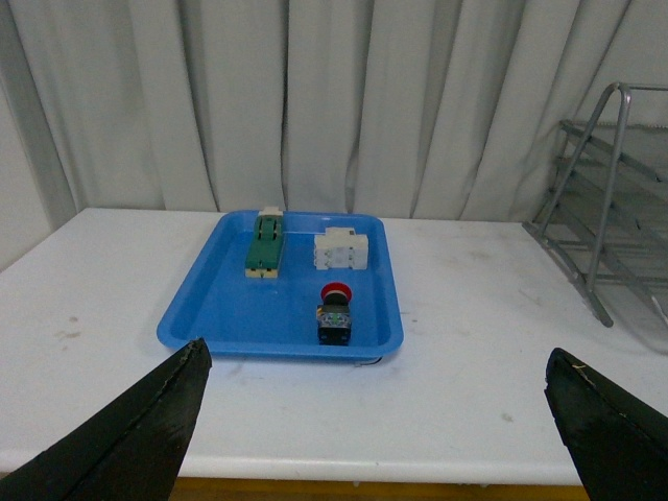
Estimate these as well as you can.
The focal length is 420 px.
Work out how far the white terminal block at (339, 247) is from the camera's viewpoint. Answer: Around 58.3 centimeters
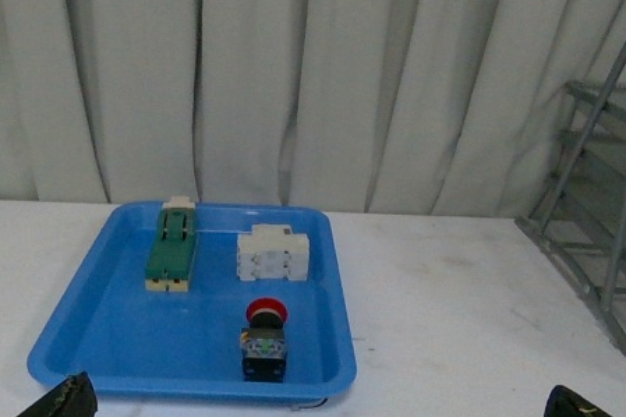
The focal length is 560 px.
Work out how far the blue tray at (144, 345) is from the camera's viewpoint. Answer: Around 50.8 centimeters
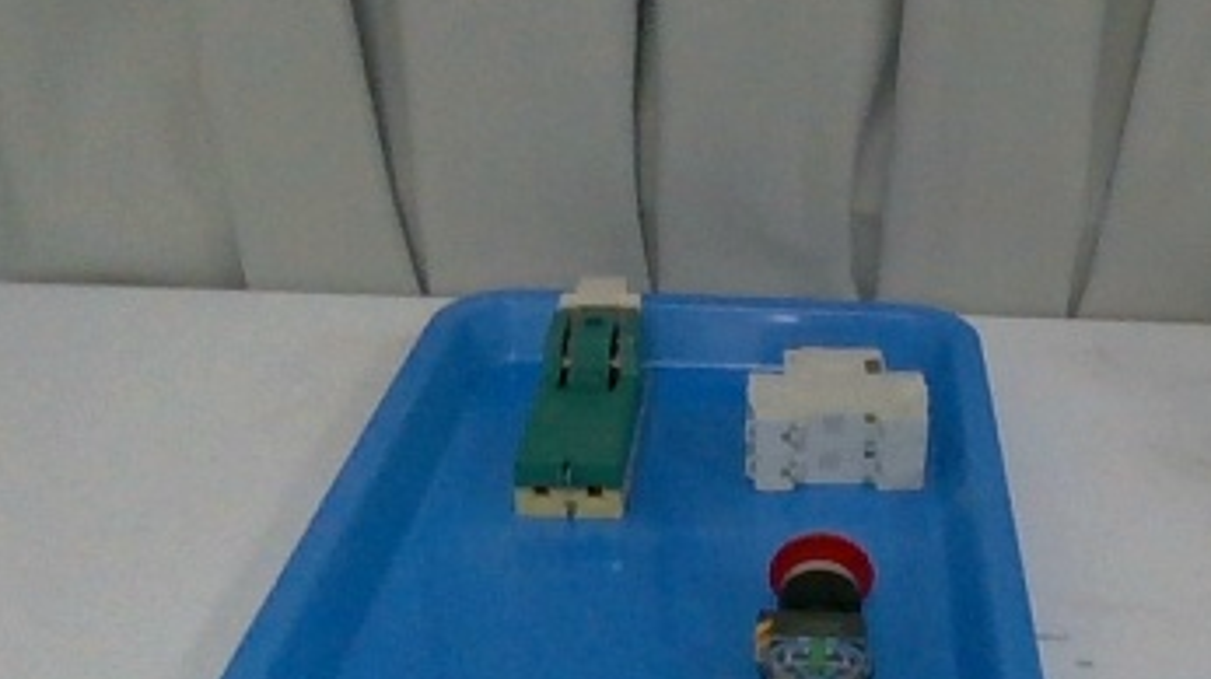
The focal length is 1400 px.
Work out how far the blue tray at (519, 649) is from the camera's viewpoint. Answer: Around 50.5 centimeters
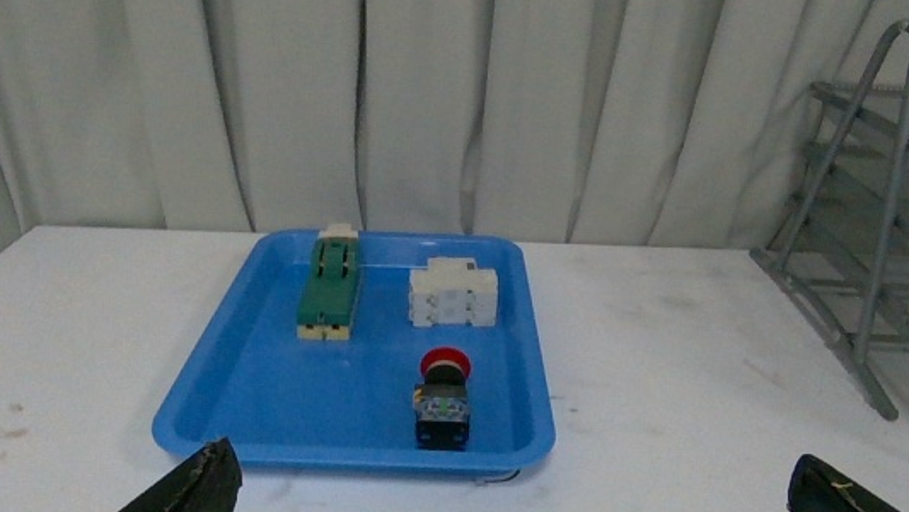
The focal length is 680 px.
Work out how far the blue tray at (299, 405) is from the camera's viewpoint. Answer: Around 50.7 centimeters
